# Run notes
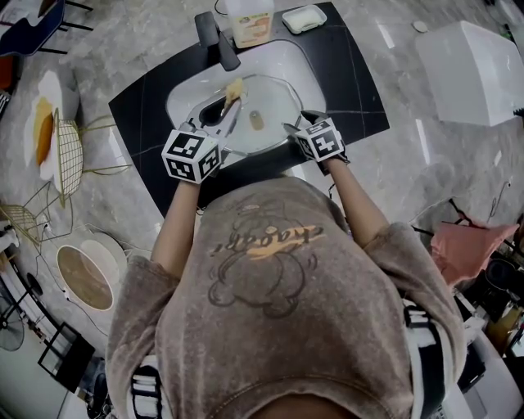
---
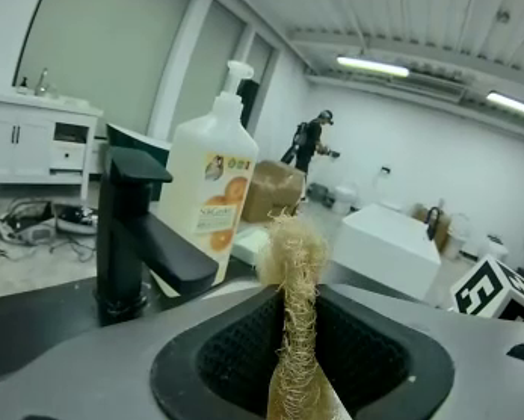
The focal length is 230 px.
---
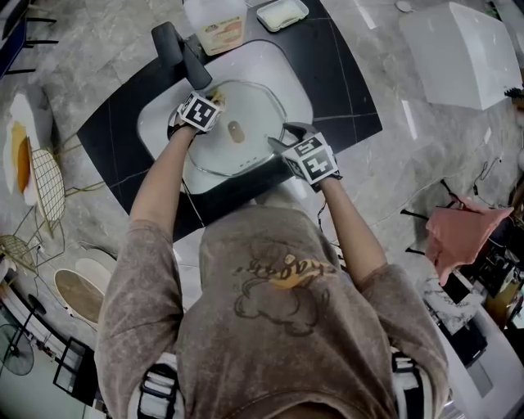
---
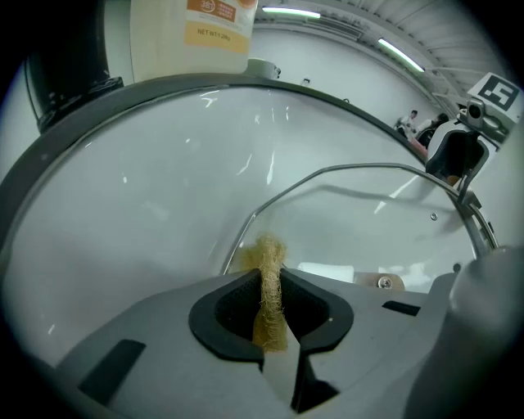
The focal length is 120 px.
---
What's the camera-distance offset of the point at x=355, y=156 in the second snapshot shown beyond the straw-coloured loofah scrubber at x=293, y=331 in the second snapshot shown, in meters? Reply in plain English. Around 4.14 meters deeper.
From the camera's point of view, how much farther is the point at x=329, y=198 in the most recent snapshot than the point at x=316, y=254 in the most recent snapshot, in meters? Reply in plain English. The point at x=329, y=198 in the most recent snapshot is farther by 0.03 meters.
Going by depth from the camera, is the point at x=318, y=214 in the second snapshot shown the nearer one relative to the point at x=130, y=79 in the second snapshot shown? No.
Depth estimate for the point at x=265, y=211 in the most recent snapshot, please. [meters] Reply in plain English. I'd estimate 0.17 meters.
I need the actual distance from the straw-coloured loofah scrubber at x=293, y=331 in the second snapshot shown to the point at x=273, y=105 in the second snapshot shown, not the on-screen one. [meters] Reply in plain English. Approximately 4.34 meters.
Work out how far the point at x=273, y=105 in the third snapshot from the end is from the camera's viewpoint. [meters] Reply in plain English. About 3.95 meters from the camera.
